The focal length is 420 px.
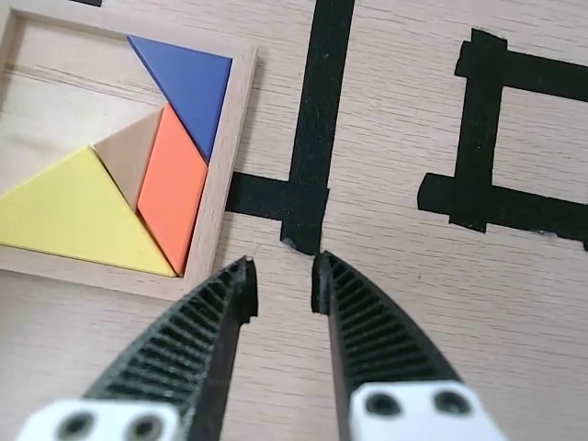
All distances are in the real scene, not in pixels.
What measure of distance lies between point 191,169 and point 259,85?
52 millimetres

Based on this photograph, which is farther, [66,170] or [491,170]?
[491,170]

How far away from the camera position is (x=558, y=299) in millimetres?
199

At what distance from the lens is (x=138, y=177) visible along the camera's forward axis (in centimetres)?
18.4

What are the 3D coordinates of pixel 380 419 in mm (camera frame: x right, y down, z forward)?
(16, 36, 74)

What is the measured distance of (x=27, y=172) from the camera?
187 millimetres

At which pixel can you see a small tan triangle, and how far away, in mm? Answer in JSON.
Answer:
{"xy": [130, 151], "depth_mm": 184}

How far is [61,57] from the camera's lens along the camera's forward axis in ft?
0.63

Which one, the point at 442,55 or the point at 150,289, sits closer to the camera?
the point at 150,289

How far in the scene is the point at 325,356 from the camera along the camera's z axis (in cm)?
19.0

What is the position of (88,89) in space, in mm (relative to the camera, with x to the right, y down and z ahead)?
(-92, -57, 193)

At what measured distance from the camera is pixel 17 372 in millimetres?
181

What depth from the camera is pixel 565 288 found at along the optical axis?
0.656 feet

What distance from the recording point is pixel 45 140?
0.621 ft

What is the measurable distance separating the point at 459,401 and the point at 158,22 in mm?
198

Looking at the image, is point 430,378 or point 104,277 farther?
point 104,277

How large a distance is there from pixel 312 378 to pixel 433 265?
7.6cm

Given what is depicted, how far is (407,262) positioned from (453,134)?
66mm
